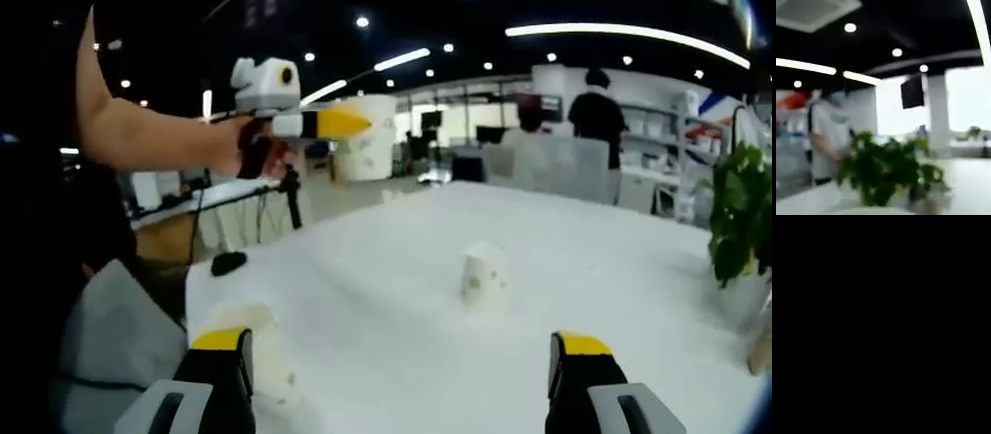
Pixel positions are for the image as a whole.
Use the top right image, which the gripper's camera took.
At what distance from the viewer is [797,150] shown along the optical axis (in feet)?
9.054

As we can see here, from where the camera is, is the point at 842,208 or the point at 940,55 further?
the point at 940,55

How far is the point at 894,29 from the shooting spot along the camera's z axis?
3.864 metres

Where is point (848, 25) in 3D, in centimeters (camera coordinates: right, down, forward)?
(-45.2, -117.6, 282.6)

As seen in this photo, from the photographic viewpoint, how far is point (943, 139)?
5513 mm

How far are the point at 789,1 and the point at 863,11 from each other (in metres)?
1.460

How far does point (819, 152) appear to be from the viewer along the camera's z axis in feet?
4.750

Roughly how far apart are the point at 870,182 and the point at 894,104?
18.762 feet

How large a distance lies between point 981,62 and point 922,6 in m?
2.804

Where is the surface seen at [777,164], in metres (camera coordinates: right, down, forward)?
(-1.340, 0.671, 2.385)

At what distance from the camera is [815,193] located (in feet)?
3.469

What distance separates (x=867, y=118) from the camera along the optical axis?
6851mm

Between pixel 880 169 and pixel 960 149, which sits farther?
pixel 960 149

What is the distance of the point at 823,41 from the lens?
159.43 inches

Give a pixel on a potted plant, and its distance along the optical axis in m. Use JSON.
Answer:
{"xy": [890, 170], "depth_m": 0.643}

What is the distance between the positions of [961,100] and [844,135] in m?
4.468

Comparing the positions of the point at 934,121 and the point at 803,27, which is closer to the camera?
the point at 803,27

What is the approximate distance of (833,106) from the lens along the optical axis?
1.559m
